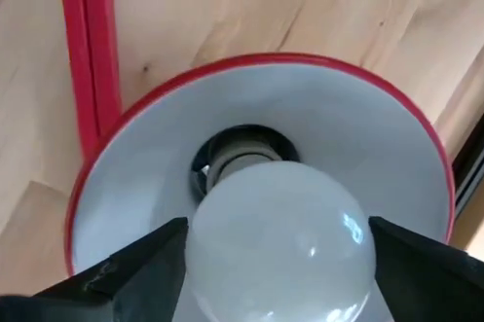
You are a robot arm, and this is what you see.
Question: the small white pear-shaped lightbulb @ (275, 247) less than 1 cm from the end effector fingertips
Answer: no

